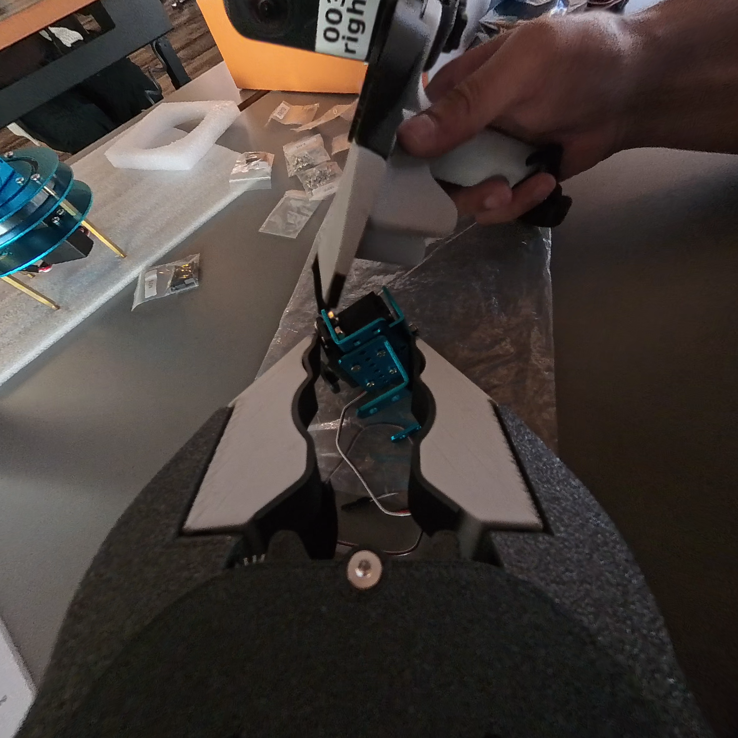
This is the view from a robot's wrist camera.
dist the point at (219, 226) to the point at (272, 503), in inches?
11.9 in
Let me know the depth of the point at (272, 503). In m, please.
0.066 m
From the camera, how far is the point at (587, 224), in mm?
214 mm
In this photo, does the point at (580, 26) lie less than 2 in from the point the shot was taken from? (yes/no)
no
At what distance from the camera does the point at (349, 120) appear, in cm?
33.0 cm
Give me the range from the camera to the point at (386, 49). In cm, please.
11.9 cm
